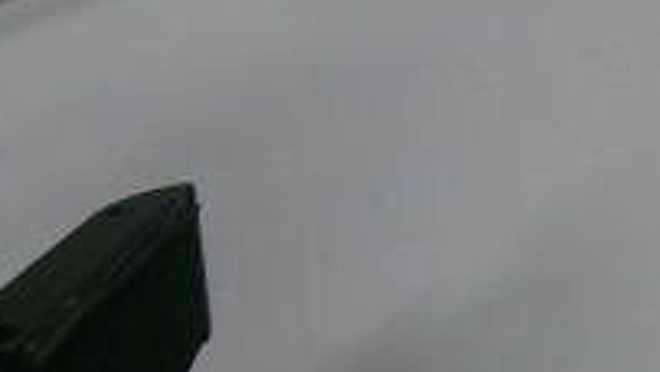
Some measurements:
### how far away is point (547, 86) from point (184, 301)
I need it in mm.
about 123 millimetres

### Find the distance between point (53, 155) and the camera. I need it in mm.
about 173 millimetres

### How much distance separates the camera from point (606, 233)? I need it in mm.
about 154 millimetres

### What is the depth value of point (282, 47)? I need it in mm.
about 190 millimetres

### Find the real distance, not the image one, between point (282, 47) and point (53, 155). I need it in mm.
about 61 millimetres

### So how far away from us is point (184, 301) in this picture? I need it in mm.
about 90 millimetres

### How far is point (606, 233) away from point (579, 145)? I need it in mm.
about 25 millimetres

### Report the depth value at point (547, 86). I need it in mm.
about 180 millimetres

